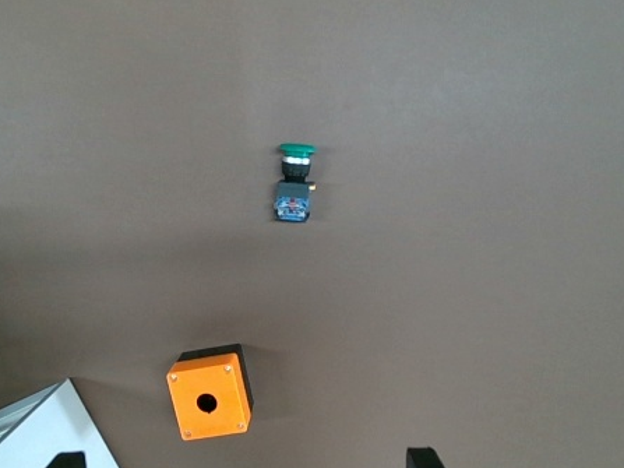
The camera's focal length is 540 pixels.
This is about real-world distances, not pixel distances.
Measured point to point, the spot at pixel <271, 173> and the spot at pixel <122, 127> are 16.7 cm apart.
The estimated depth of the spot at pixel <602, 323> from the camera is 59.1 cm.
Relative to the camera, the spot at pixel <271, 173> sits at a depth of 57.7 cm.
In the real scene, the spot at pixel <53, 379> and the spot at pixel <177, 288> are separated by 19.2 cm, point to point.
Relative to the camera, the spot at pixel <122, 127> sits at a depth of 57.3 cm.
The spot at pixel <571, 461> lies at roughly 61.5 cm from the camera.
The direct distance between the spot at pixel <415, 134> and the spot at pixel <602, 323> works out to 28.8 cm.
